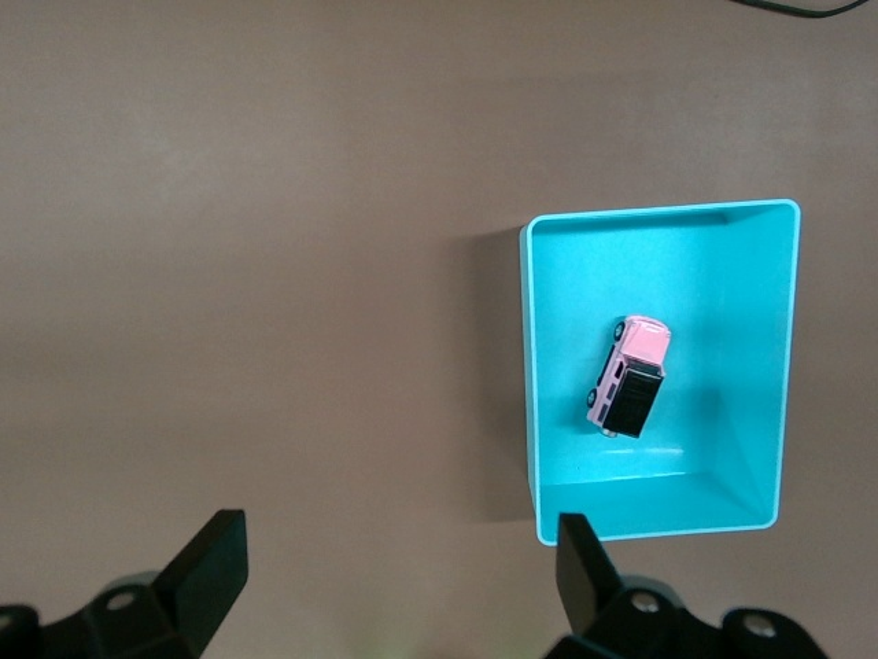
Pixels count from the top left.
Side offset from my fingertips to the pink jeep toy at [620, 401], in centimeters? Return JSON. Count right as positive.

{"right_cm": 19.8}

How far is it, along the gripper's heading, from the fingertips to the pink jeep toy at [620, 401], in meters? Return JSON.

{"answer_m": 0.375}

